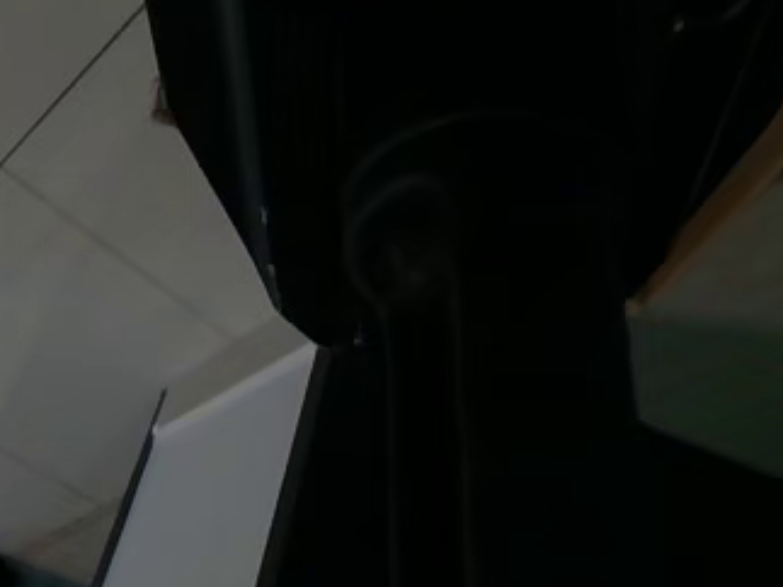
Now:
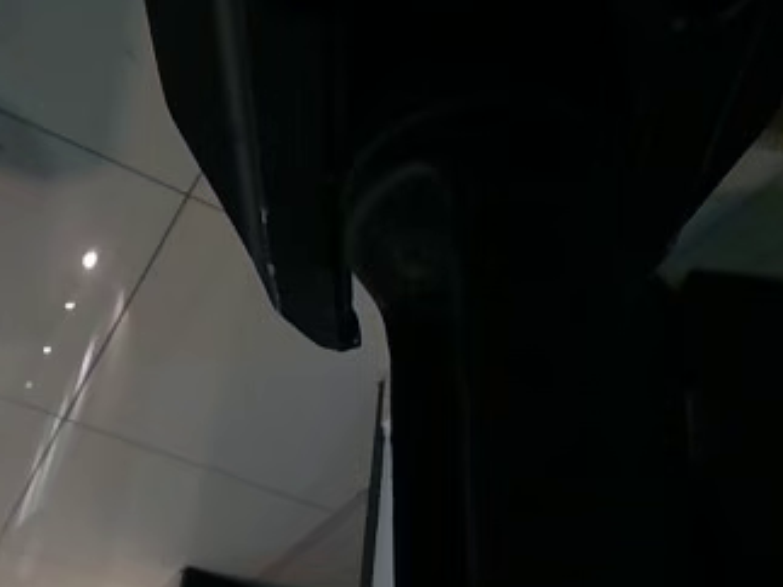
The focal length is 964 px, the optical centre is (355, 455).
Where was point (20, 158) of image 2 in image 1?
out of view
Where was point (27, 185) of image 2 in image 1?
out of view
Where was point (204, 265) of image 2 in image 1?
[7, 237]
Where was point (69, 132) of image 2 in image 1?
out of view
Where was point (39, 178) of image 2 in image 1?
out of view
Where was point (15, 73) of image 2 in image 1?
out of view
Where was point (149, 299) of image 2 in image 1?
out of view
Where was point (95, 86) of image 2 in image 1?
out of view
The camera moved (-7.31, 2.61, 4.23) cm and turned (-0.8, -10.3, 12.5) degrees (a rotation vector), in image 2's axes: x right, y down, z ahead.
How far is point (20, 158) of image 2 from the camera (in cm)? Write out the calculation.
Same point in image 1: out of view, so can't triangulate
Depth ≈ 106.1 cm
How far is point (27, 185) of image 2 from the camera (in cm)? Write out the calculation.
Same point in image 1: out of view, so can't triangulate
Depth ≈ 109.6 cm
